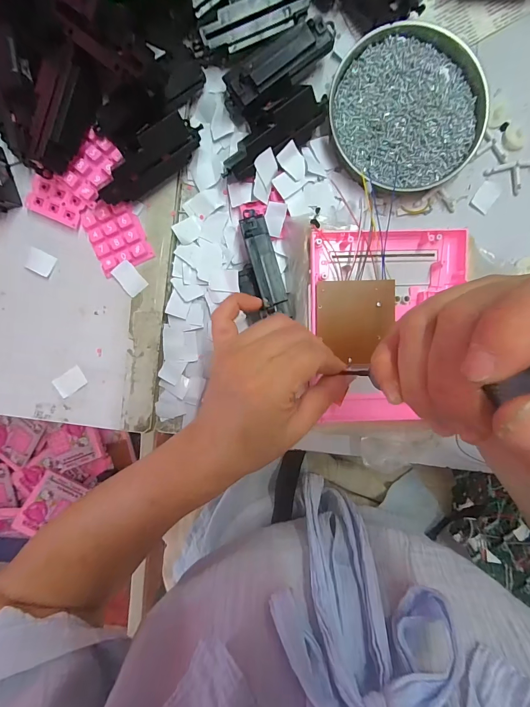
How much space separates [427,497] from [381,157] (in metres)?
0.369

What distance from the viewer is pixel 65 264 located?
312 mm

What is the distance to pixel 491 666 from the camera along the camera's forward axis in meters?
0.187

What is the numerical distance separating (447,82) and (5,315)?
1.502 ft

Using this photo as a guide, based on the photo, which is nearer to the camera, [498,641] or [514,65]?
[498,641]

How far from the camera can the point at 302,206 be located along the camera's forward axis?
0.307 m

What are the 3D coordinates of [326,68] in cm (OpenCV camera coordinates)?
(5.7, -26.4, 30.8)

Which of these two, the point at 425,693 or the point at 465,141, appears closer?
the point at 425,693

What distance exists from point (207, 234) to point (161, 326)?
0.317ft

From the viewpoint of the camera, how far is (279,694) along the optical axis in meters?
0.173

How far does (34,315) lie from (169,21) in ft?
0.912

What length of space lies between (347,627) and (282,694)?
0.054m

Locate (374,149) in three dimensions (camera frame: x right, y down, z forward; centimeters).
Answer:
(10.0, -18.7, 30.5)

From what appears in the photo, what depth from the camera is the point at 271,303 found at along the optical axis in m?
0.288

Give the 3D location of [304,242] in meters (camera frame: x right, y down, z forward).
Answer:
(0.034, -0.095, 0.286)

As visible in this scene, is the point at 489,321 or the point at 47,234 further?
the point at 47,234

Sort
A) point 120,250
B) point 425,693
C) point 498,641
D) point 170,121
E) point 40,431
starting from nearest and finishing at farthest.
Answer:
point 425,693
point 498,641
point 170,121
point 120,250
point 40,431

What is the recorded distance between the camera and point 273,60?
0.890 feet

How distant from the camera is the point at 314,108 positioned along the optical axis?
0.289m

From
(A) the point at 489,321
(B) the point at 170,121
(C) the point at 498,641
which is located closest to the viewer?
(A) the point at 489,321

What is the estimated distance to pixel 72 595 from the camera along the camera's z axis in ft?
0.818

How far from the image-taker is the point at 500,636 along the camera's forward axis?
0.204 m
